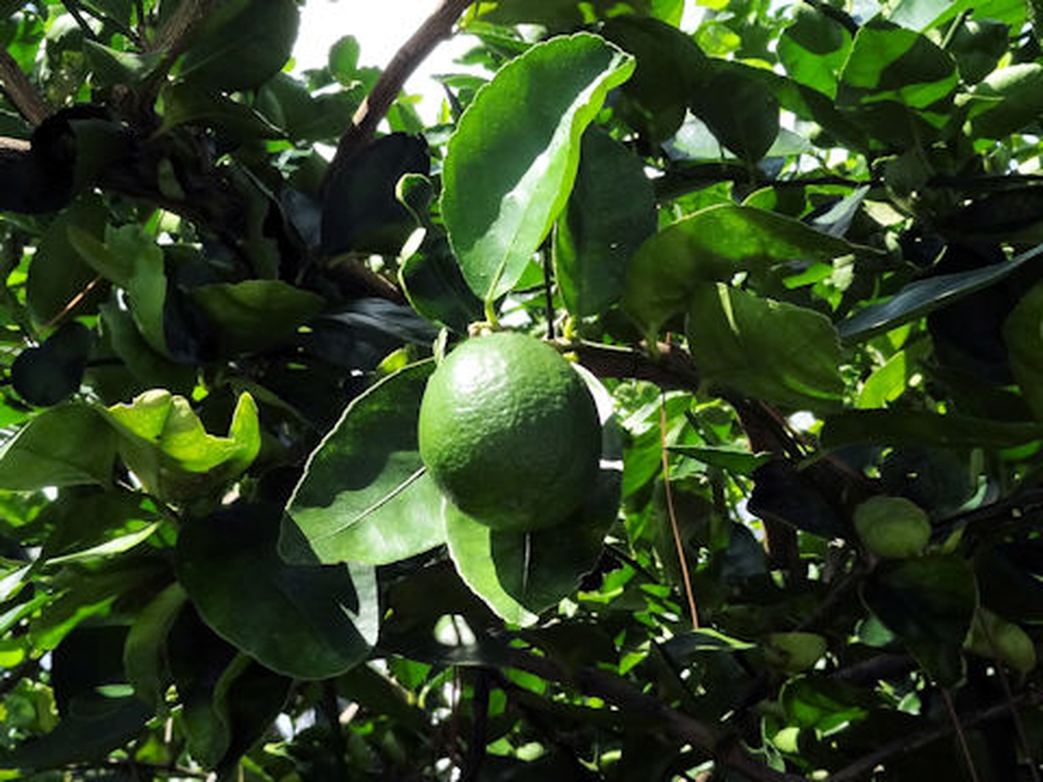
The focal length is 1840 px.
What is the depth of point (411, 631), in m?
0.64
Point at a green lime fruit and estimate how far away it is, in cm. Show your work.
Location: (509, 433)
Endpoints: (470, 339), (548, 526)
Size in the image = sqrt((548 - 470)^2 + (526 - 339)^2) = 203 px
Physical size ≈ 5.1 cm
Depth = focal length * physical size / size in the image = 1840 * 5.1 / 203 = 46.2 cm
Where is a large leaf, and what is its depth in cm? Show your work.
Location: (522, 155)
Endpoints: (468, 283), (581, 35)
Size in the image = sqrt((581 - 468)^2 + (283 - 35)^2) = 273 px
Physical size ≈ 7.4 cm
Depth = focal length * physical size / size in the image = 1840 * 7.4 / 273 = 49.9 cm
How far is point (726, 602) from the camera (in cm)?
72.4
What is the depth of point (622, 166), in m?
0.53
